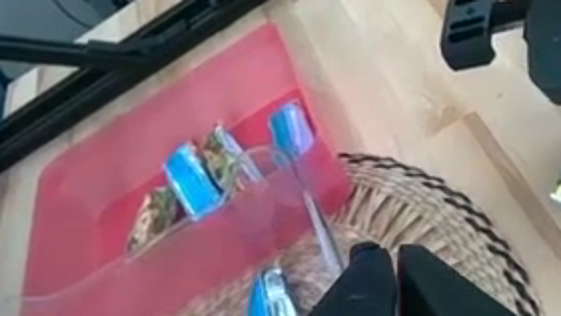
Q: Straight-line distance, the point at (474,201) to the point at (520,193)?
A. 3.1 cm
B. 1.9 cm
A: A. 3.1 cm
Q: Determine whether the point at (64,195) or the point at (520,193) is closer to the camera.
A. the point at (64,195)
B. the point at (520,193)
A: B. the point at (520,193)
Q: From this vantage point, how far off is the point at (166,67)?
A. 73.3 cm
B. 34.2 cm
A: A. 73.3 cm
Q: distance camera the point at (364,99)
A. 29.3 cm
B. 99.5 cm
C. 183.3 cm
D. 54.0 cm
A: D. 54.0 cm
